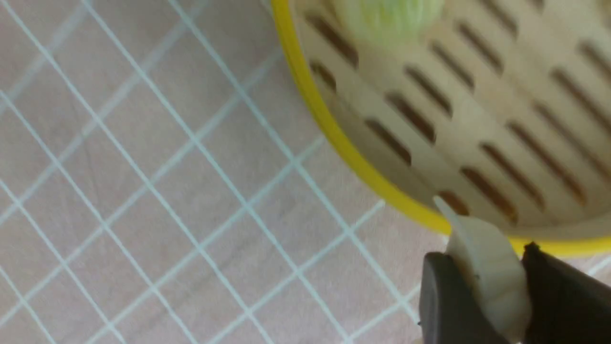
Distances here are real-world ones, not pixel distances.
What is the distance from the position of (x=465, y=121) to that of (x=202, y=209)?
15.7 cm

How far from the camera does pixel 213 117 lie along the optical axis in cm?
25.3

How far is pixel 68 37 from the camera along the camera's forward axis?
26.0 centimetres

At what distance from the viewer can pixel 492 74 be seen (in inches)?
7.96

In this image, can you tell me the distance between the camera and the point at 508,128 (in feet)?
0.669

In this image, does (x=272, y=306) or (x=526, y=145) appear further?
(x=272, y=306)

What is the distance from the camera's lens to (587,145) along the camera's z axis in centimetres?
19.8

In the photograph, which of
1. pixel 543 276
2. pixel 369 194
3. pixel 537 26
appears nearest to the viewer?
pixel 543 276

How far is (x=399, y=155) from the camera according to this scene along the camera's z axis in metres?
0.214

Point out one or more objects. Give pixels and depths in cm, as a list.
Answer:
- cream-white dumpling (486, 277): 9.2 cm

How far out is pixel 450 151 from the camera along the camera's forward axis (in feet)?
0.684

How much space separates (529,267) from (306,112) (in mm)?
164

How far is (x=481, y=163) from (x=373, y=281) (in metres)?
0.092

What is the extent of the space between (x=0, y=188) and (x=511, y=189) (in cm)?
30.7

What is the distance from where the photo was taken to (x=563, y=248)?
0.172 metres

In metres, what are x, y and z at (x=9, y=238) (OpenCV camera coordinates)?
(-0.201, 0.038, 0.286)

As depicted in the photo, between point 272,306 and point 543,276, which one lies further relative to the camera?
point 272,306

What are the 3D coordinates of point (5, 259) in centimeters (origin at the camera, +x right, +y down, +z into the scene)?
(-20.5, 5.3, 28.8)
